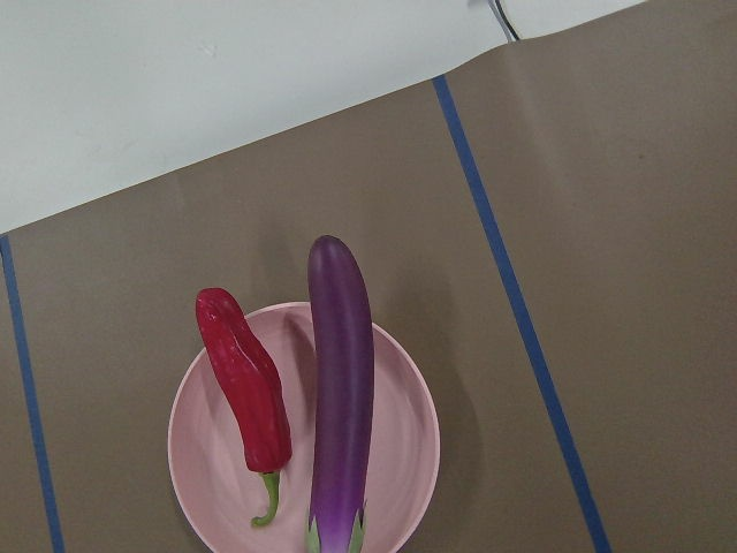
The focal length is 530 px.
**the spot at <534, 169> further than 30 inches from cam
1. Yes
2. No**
2.

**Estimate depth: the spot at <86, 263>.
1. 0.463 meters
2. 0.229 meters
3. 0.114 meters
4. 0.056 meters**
1.

